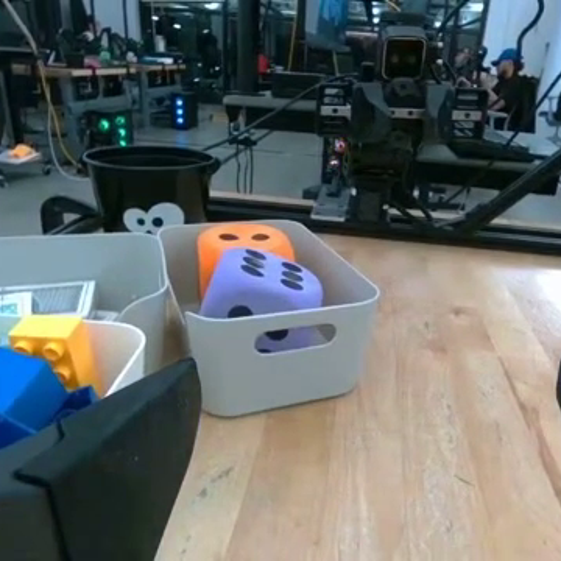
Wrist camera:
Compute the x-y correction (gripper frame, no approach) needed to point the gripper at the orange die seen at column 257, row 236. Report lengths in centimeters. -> left by 7.6 cm; down by 5.7 cm
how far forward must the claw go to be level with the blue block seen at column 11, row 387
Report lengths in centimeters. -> about 11.0 cm
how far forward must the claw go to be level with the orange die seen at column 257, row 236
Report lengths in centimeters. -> about 34.4 cm
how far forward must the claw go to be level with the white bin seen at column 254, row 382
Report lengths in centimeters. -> about 20.6 cm
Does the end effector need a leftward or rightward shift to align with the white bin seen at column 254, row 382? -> left
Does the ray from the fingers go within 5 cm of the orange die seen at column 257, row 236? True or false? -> false
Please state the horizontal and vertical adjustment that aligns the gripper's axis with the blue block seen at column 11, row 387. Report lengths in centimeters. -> left by 16.2 cm; down by 7.1 cm
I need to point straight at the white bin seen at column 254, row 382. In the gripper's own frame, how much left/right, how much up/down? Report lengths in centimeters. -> left by 6.2 cm; down by 12.5 cm
